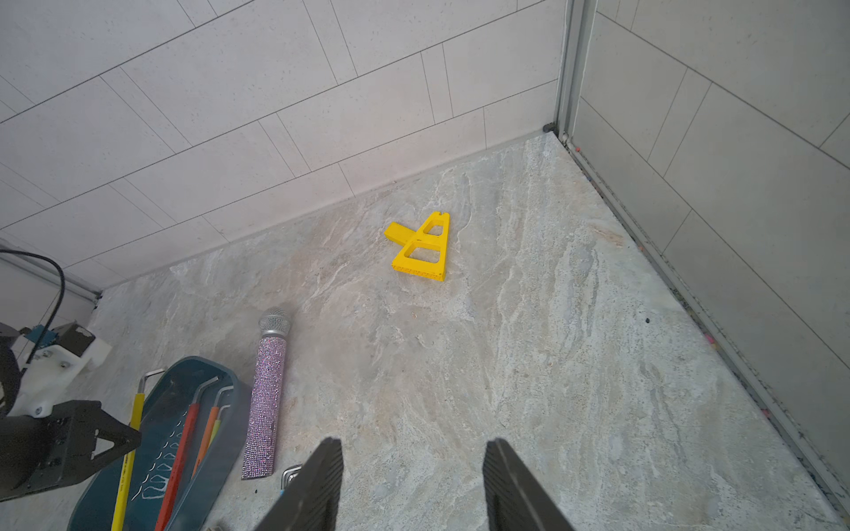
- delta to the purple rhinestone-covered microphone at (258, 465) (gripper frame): Left 0.209 metres; down 0.296 metres; forward 0.186 metres
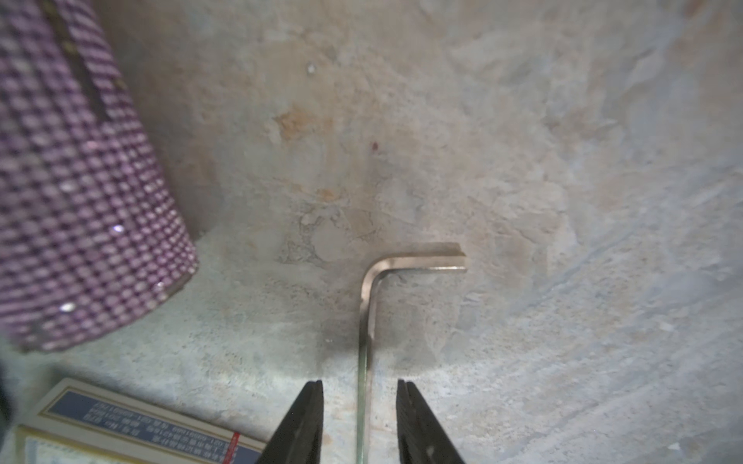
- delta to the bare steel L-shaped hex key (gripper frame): Right 0.019 metres; up 0.046 metres; forward 0.007 metres
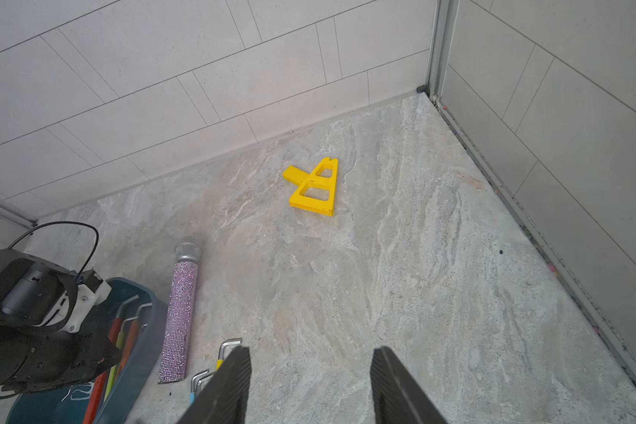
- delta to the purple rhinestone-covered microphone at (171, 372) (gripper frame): Left 0.220 metres; down 0.298 metres; forward 0.183 metres
